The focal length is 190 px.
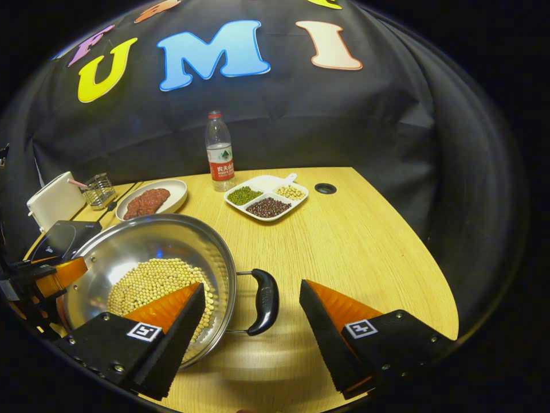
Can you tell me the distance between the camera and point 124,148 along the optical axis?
0.475 m

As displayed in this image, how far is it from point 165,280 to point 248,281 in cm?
11.9

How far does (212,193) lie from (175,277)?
287 millimetres

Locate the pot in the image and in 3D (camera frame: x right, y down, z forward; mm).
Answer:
(150, 241), at (-200, 64, 245)

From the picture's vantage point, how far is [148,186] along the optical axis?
0.446 m

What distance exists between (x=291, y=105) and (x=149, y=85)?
47.1 cm

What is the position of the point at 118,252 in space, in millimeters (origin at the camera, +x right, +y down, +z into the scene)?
(-257, 87, 214)

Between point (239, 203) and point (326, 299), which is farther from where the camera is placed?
point (239, 203)

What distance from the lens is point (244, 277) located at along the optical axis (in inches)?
9.30

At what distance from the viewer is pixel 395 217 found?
1.087ft

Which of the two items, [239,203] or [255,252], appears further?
[239,203]

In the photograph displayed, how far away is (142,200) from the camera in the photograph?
377 millimetres

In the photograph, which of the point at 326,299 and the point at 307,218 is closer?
the point at 326,299

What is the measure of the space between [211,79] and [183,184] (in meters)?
0.378

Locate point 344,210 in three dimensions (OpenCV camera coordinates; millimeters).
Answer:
(145, 8, 366)

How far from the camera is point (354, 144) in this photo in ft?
1.713

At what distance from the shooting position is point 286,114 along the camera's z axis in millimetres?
478

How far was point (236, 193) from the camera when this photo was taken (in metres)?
0.423
